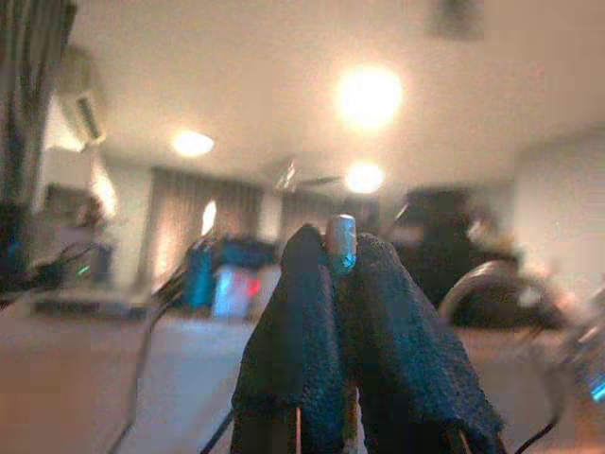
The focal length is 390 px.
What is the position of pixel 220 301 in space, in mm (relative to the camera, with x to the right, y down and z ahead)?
(-113, 95, 504)

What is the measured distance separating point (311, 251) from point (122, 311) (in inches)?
15.64

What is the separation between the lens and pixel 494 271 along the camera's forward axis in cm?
44.8

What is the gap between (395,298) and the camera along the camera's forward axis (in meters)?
0.066

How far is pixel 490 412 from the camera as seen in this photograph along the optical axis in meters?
0.057

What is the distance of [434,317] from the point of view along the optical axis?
0.209 feet

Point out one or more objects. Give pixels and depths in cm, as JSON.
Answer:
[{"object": "thin metal utensil", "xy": [340, 242], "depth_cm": 8.2}]

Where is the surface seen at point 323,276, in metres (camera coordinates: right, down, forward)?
(0.003, 0.009, 0.073)

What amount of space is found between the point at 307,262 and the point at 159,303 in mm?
436

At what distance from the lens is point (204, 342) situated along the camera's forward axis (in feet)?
1.414

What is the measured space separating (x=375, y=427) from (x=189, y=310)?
462 mm

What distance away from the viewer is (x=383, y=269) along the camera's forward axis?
7.2 centimetres

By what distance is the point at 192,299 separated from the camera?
494 millimetres

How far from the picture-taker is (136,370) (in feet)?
1.339
